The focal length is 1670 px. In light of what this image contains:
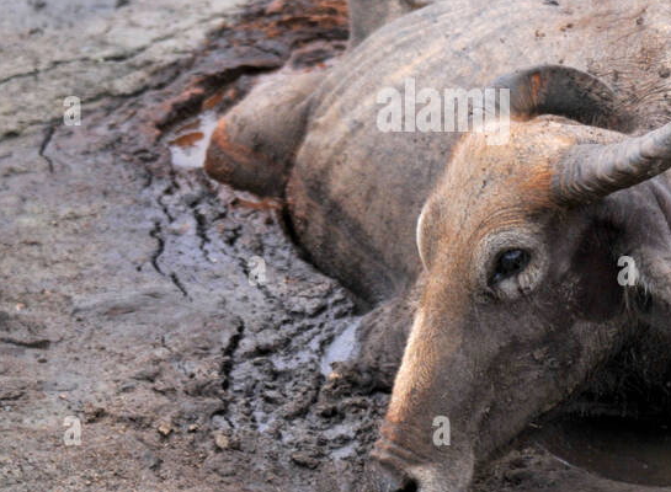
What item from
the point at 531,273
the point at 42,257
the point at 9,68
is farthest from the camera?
the point at 9,68

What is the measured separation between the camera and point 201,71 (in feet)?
27.6

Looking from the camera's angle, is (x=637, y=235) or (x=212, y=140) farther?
(x=212, y=140)

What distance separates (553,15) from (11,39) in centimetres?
341

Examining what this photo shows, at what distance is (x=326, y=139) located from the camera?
23.2 feet

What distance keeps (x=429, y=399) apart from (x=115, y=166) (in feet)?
9.71

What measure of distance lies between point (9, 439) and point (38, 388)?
1.29ft

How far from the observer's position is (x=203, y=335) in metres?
6.45

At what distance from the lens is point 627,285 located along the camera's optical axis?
5333mm

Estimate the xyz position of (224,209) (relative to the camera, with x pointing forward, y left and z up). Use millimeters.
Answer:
(7407, 487, 161)

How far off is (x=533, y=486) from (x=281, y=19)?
402 centimetres

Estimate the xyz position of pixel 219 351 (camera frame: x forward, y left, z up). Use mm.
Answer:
(6339, 433, -394)

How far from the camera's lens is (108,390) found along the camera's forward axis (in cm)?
606

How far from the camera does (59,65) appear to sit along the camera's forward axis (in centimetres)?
859

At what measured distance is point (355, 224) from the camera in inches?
265

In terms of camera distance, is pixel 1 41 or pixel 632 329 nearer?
pixel 632 329

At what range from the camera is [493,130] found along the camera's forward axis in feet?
17.9

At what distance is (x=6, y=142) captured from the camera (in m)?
7.90

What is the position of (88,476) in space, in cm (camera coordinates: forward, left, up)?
(549, 80, -74)

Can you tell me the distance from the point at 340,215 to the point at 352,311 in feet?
1.47

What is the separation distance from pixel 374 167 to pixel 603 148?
5.82 ft

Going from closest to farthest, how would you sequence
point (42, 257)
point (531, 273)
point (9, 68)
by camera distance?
point (531, 273)
point (42, 257)
point (9, 68)
